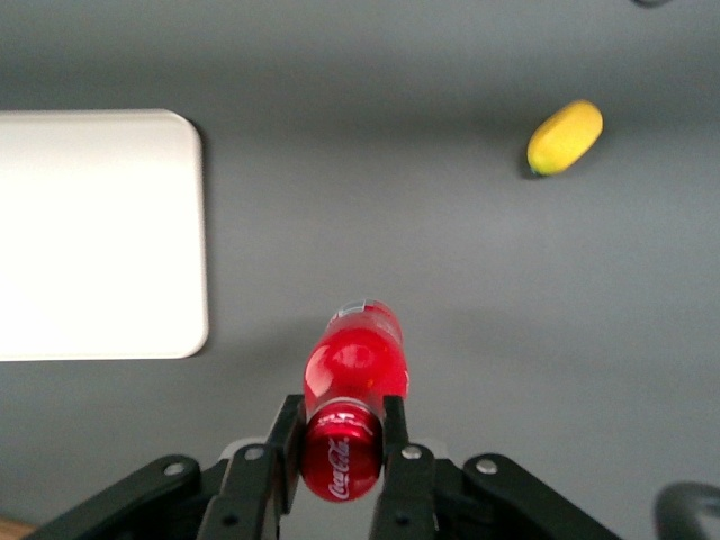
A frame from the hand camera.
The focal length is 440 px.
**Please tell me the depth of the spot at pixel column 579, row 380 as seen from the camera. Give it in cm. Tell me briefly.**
Close to 49.3 centimetres.

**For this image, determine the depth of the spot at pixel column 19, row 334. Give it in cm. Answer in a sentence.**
Its depth is about 47.7 centimetres.

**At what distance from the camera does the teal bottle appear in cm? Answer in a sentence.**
I can't tell, because I don't see any teal bottle.

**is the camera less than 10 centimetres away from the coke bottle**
no

